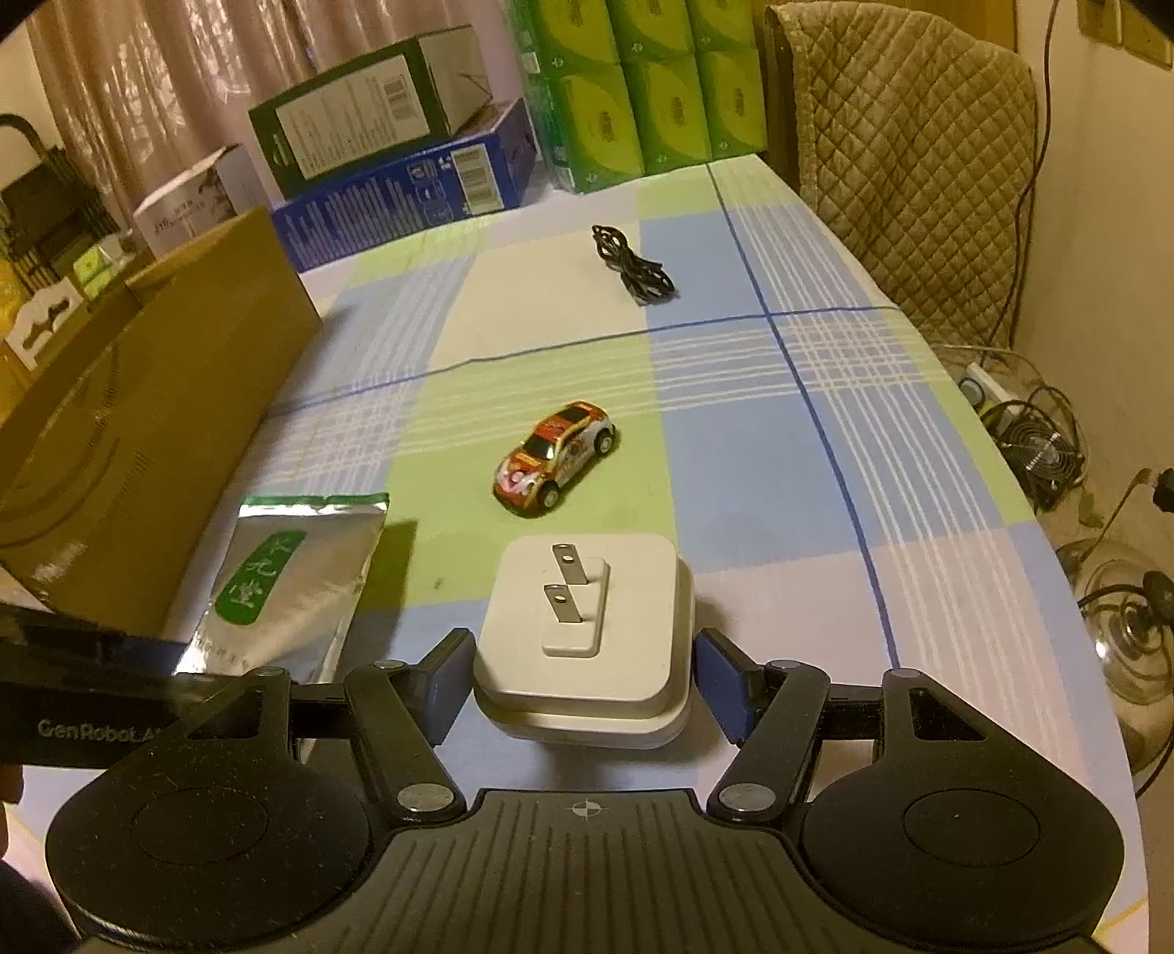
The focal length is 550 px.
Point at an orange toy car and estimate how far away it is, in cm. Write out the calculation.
Pixel: (555, 459)
Edge pixels: (504, 506), (603, 410)
Size in pixels = √((603 - 504)² + (506 - 410)²) = 138 px
Real size ≈ 6.5 cm
Depth = focal length · real size / size in pixels = 550 · 6.5 / 138 = 25.9 cm
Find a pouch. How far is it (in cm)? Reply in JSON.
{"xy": [294, 580], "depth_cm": 19.2}
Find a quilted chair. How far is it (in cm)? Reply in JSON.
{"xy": [918, 147], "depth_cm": 50.5}
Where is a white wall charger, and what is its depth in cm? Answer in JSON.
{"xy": [588, 632], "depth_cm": 13.0}
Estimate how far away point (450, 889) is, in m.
0.043
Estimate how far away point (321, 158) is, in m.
0.440
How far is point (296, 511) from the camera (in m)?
0.226
